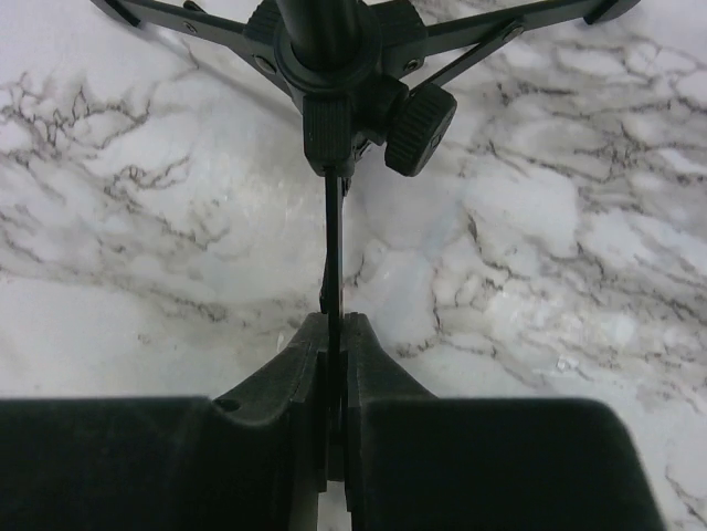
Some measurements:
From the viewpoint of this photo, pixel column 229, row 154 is 0.16 m away.
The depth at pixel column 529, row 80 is 0.16 m.
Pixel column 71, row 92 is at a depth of 0.17 m.
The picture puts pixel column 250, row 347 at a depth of 0.16 m.
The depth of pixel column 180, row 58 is 0.17 m.
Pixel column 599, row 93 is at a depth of 0.16 m.
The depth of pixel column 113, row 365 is 0.16 m.
